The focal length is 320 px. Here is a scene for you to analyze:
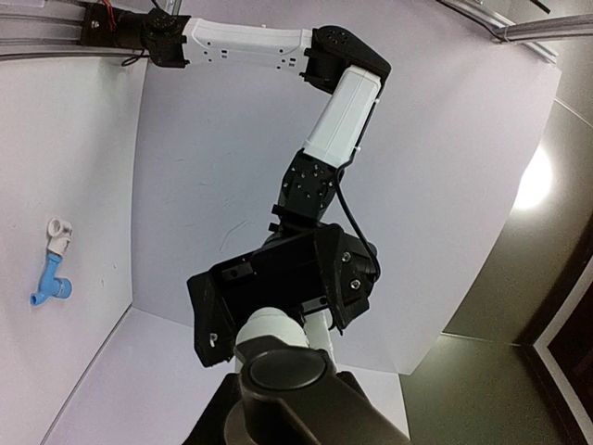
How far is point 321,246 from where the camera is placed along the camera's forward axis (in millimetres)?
198

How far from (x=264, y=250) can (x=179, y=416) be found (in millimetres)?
695

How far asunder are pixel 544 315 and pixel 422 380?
94.8cm

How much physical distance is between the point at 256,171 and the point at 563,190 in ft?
4.363

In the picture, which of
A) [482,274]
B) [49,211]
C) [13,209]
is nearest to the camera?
[13,209]

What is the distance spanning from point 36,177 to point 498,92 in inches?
36.72

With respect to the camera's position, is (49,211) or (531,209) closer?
(49,211)

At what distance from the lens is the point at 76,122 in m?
0.438

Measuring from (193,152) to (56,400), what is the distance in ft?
2.196

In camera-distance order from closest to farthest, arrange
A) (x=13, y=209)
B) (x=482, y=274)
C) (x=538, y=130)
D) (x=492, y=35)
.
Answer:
(x=13, y=209), (x=492, y=35), (x=538, y=130), (x=482, y=274)

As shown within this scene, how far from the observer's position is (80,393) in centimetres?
61.8

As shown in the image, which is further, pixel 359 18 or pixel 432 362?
pixel 432 362

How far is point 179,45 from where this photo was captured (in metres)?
0.416

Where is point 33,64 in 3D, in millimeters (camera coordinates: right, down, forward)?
(-340, -212, 293)

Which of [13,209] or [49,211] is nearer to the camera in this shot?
[13,209]

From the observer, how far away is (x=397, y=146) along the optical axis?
0.678 m

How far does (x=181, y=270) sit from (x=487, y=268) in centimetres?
125.1

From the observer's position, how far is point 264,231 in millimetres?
790

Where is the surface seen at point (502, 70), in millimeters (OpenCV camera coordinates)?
(497, -356, 572)

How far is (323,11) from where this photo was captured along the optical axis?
567mm

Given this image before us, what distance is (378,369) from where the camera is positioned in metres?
0.985

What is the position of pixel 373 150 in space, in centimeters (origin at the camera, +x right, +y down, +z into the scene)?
(18.9, -16.3, 68.7)

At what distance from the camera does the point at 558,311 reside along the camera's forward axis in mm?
1247
